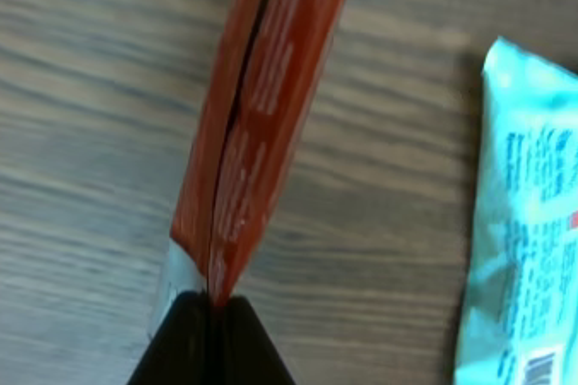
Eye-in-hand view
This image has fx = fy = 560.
the barcode left or right of hand = right
axial distance tip to the barcode (centimeters) = 5
the barcode up/down from approach axis (gripper frame) (centimeters; use signs: + is up) = -7
